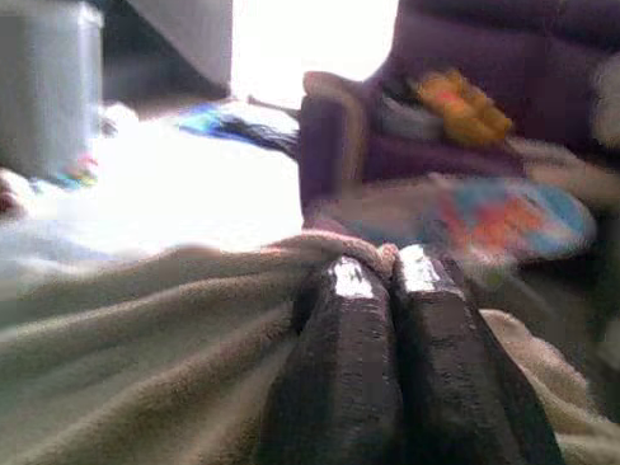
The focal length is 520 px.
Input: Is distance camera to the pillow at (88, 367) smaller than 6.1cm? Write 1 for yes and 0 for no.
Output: 0
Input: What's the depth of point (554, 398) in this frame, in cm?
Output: 9.1
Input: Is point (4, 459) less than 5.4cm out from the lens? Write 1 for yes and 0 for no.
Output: 0
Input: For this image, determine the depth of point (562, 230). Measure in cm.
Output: 112.7
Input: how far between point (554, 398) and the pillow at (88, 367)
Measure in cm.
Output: 8.5
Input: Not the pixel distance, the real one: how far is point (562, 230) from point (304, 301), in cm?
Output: 117.8
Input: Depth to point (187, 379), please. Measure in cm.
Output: 9.0
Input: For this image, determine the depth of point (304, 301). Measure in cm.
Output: 9.5
